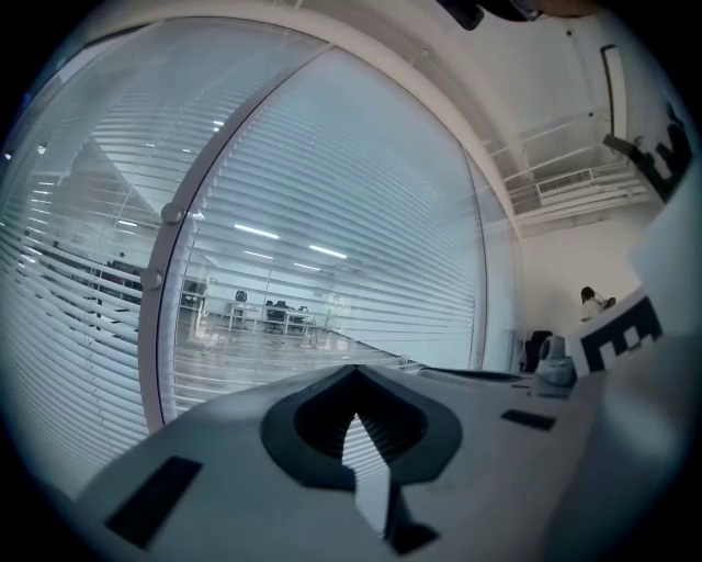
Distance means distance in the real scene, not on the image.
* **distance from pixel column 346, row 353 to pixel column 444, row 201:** 26.5 in
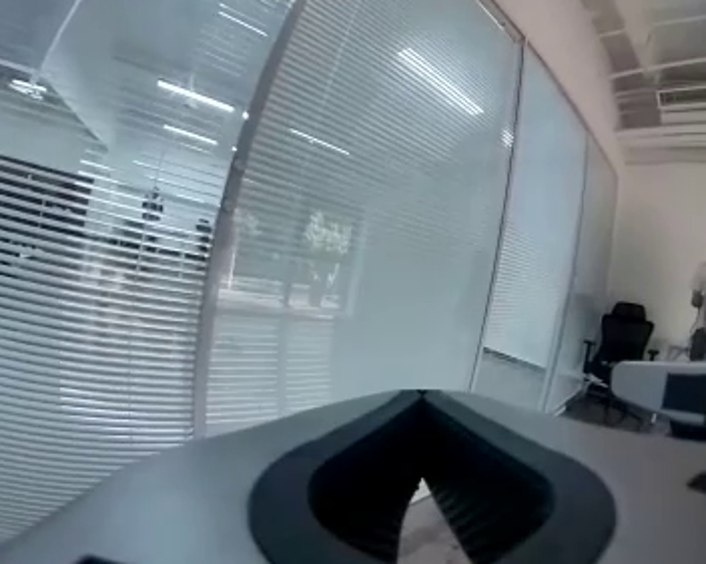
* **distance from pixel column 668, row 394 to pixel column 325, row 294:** 33.1 in
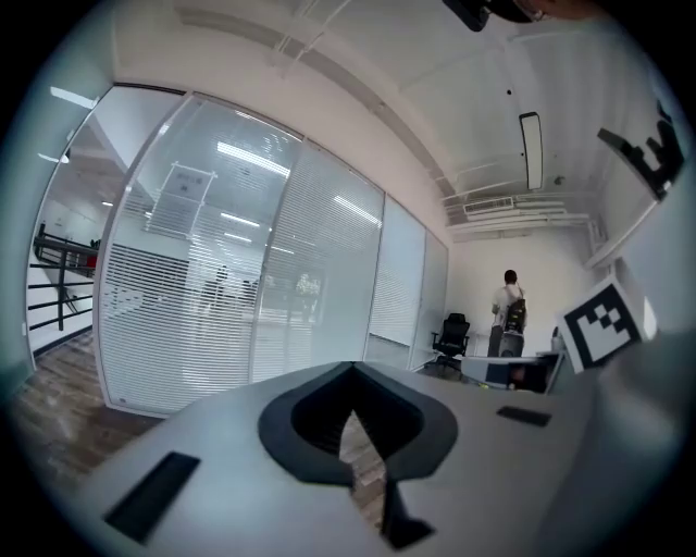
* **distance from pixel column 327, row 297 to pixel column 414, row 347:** 73.4 in
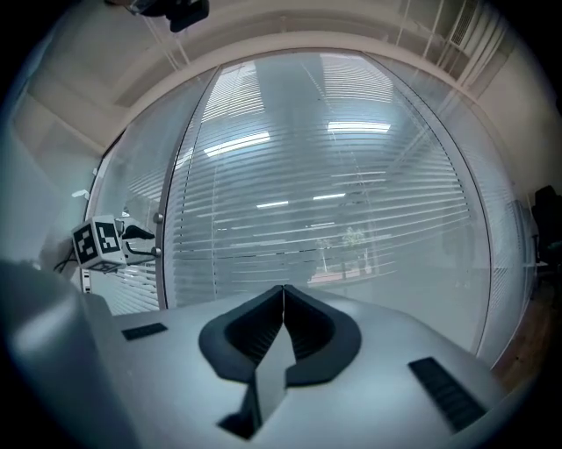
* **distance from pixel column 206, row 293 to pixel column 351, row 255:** 13.4 in
